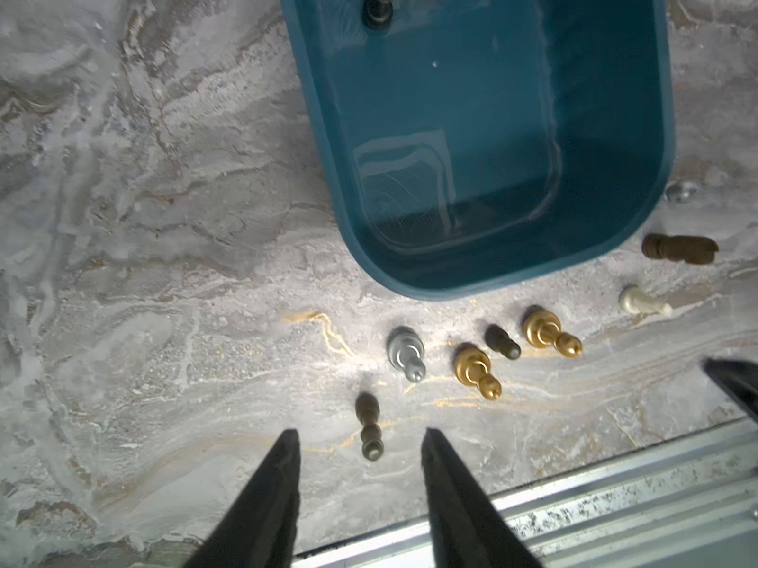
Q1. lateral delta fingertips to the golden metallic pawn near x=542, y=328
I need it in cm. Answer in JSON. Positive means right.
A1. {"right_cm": 12}

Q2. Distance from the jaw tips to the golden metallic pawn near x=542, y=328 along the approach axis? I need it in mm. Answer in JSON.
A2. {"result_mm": 111}

